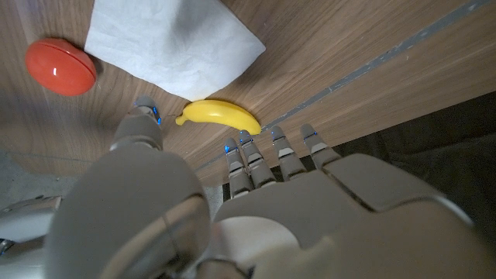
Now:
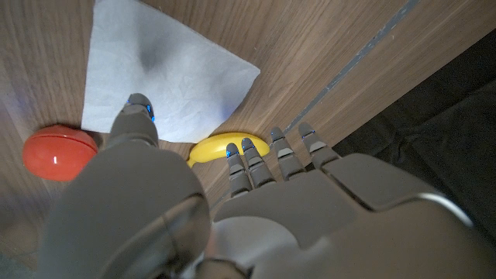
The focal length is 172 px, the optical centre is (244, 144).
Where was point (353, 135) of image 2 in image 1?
[347, 144]
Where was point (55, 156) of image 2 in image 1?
[55, 68]
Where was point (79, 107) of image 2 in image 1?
[85, 28]
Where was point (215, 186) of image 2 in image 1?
[204, 150]
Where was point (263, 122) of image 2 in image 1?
[260, 102]
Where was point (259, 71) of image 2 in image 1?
[264, 49]
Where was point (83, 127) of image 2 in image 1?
[86, 49]
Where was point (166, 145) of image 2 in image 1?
[162, 94]
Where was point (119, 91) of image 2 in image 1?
[125, 24]
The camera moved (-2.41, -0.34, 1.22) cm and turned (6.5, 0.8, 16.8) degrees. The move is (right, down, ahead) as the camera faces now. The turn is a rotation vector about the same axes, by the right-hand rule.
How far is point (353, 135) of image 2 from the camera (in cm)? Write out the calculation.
In image 1: (347, 144)
Lens distortion: small
With the camera's turn undone = (347, 144) rotated by (-6.5, -0.8, -16.8) degrees = (342, 134)
Parallax in x = 342 − 353 = -11 px
Pixels from centre = 342 − 244 = 98 px
Depth = (focal length × move right − pixels from centre × move ahead) / parallax = (172 × (-2.41) − 98 × 1.22) / (-11) = (-414.52 − 119.56) / (-11) = -534.08 / (-11) = 48.6 cm
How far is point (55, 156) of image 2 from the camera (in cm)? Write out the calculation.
In image 1: (55, 68)
Lens distortion: small, but non-square pixels can throw off triangulation
Estimated depth ≈ 16.6 cm
